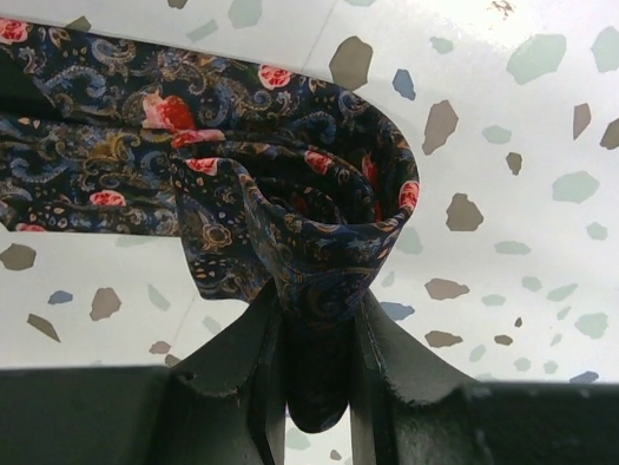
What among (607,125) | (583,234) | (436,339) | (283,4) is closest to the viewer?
(283,4)

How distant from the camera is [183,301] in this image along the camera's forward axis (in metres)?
0.210

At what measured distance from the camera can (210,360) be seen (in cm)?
8.3

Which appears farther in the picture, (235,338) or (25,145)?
(25,145)

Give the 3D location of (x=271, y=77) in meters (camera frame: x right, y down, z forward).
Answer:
(-0.013, -0.052, 0.157)

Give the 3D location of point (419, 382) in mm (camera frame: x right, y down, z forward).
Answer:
(16, 22, 68)

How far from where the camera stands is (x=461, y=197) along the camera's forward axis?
188mm

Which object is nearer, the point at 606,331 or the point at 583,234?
the point at 583,234

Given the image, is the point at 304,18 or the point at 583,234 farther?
the point at 583,234

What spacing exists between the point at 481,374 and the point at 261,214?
188 mm

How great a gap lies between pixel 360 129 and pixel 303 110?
0.023m

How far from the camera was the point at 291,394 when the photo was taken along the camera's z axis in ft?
0.419

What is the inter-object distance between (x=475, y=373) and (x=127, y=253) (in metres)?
0.181

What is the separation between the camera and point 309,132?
15.7cm

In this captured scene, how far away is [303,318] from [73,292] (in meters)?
0.139

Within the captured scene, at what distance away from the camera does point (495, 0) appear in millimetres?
152

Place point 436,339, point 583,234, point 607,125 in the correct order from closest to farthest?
point 607,125 → point 583,234 → point 436,339

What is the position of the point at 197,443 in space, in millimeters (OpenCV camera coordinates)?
(-12, 23, 51)

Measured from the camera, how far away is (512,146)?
0.178 metres

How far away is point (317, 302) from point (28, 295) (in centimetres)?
15.9

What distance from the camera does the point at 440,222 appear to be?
19.4 centimetres

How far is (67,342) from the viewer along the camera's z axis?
0.219 m

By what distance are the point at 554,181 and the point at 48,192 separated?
19.5 cm
